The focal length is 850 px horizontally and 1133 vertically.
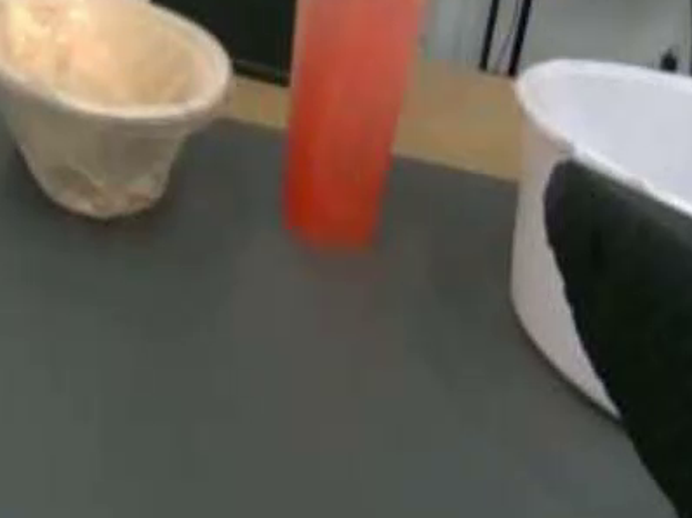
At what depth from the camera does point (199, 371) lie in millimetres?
372

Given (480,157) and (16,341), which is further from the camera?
(480,157)

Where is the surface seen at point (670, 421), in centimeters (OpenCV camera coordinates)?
(3.8, 1.4, 11.4)

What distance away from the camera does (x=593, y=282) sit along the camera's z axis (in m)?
0.126

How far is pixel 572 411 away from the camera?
428mm

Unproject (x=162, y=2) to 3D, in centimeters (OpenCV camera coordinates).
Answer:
(-15.7, -16.8, 71.1)

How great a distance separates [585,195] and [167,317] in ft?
0.974

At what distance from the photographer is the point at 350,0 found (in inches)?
17.66

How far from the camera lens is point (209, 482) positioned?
31.9 cm

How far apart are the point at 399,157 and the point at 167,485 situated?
0.373 m

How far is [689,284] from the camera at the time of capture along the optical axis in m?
0.110

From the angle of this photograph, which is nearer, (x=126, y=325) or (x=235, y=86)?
(x=126, y=325)

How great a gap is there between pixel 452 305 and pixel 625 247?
0.362 meters

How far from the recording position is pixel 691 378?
0.362 ft

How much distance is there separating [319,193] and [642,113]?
8.18 inches

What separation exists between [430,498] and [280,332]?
0.332 feet

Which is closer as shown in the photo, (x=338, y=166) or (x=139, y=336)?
(x=139, y=336)

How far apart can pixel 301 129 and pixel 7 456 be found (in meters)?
0.236

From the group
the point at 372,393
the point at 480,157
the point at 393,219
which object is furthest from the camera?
the point at 480,157

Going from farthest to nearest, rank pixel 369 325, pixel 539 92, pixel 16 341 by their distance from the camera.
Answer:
pixel 539 92 > pixel 369 325 > pixel 16 341

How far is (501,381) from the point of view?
431mm

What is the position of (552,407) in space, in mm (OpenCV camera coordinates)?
(91, 50, 423)

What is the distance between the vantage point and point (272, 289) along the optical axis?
0.444 meters
